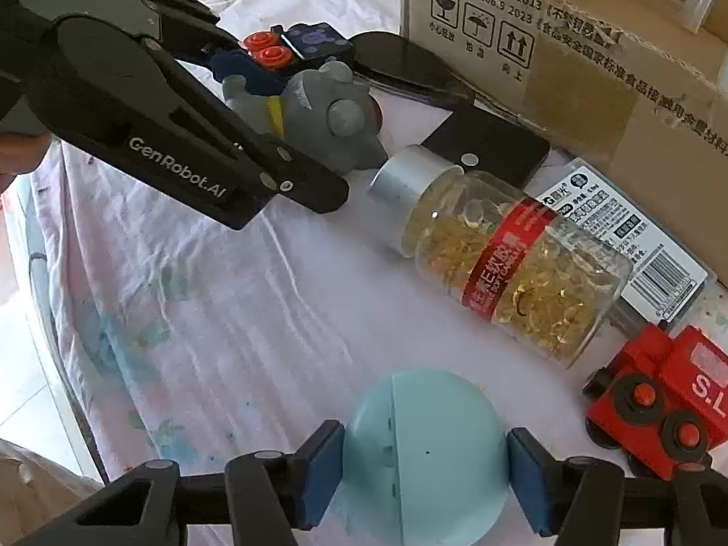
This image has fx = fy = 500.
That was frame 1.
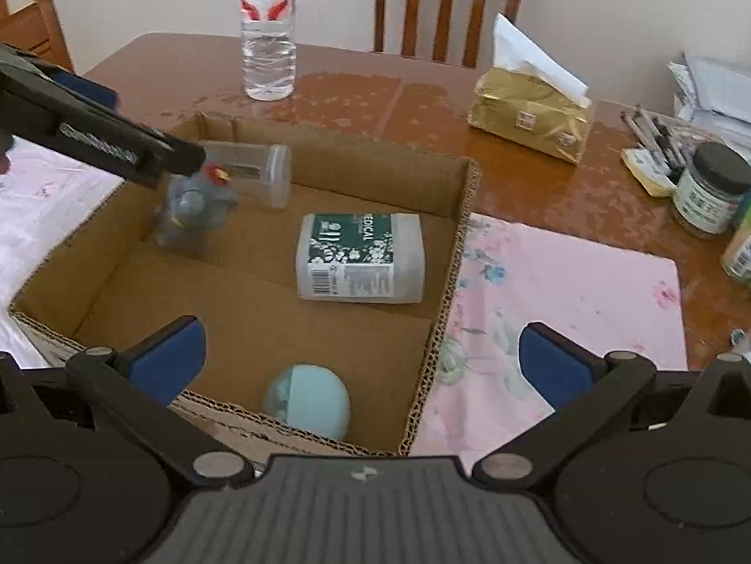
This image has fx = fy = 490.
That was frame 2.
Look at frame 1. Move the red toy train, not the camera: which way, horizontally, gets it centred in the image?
left
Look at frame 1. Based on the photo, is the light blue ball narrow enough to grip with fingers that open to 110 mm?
Yes
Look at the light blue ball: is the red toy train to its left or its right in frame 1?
right
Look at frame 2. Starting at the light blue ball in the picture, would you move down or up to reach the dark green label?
up
